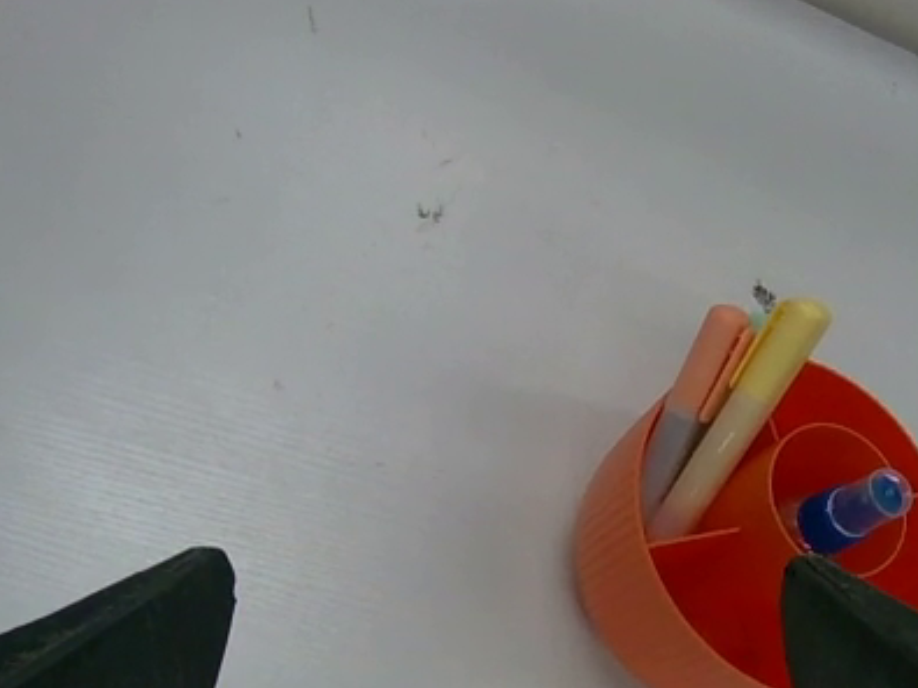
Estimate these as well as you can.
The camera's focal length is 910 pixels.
What's the spacing between the jaw tips and the blue marker at column 854, row 514 in millimeters? Digits only. Answer: 199
How far does the TCP still need to travel forward to reach the level of the orange marker at column 693, row 387 in millimeters? Digits only. Answer: 162
Looking down the gripper's axis, how far ahead of the tips is the yellow marker at column 747, row 403 in millimeters? Digits only. Answer: 152
Sideways move to line up with the yellow marker at column 747, row 403, please. I need it in millimeters. Answer: right 84
Sideways distance, fingertips to the orange marker at column 693, row 387 in millimeters? Answer: right 65
